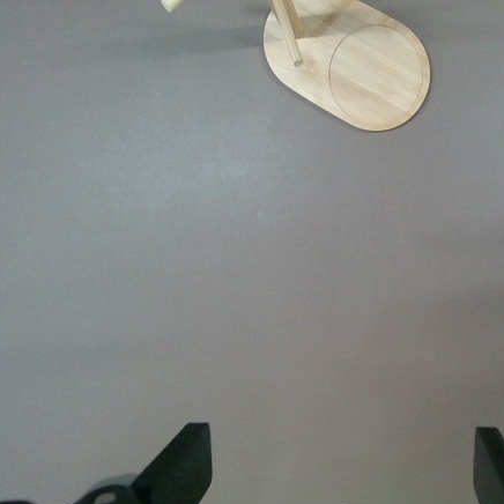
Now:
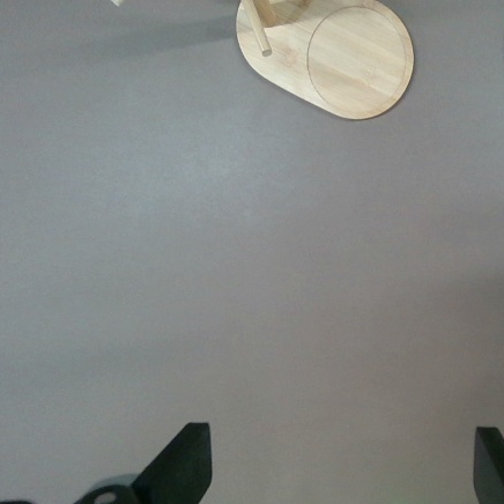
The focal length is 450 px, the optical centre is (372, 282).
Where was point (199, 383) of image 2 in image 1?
[202, 377]
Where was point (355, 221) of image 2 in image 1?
[365, 228]
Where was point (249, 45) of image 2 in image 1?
[274, 54]
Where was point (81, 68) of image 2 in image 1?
[110, 66]
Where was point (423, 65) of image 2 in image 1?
[438, 84]
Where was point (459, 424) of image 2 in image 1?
[453, 430]
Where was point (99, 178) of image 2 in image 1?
[119, 172]
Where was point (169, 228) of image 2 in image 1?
[184, 224]
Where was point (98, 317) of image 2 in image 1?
[107, 307]
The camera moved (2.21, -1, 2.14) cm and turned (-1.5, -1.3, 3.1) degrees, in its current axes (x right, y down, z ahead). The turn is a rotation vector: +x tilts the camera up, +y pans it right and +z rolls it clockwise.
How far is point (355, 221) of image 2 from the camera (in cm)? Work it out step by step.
In image 1: (365, 228)
Lens distortion: small
Without the rotation = (365, 228) rotated by (1.5, 1.3, -3.1) degrees = (372, 216)
Shift in x = 372 - 355 = 17 px
Pixels from centre = 372 - 372 = 0 px
Depth = (focal length × move right - pixels from centre × move ahead) / shift = (450 × 2.21 - 0 × 2.14) / 17 = (994.5 - 0) / 17 = 994.5 / 17 = 58.5 cm
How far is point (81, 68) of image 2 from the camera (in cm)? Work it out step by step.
In image 1: (110, 66)
Lens distortion: small
Without the rotation = (110, 66) rotated by (1.5, 1.3, -3.1) degrees = (109, 69)
Shift in x = 109 - 81 = 28 px
Pixels from centre = 109 - 372 = -263 px
Depth = (focal length × move right - pixels from centre × move ahead) / shift = (450 × 2.21 - (-263) × 2.14) / 28 = (994.5 - (-562.82)) / 28 = 1557.32 / 28 = 55.6 cm
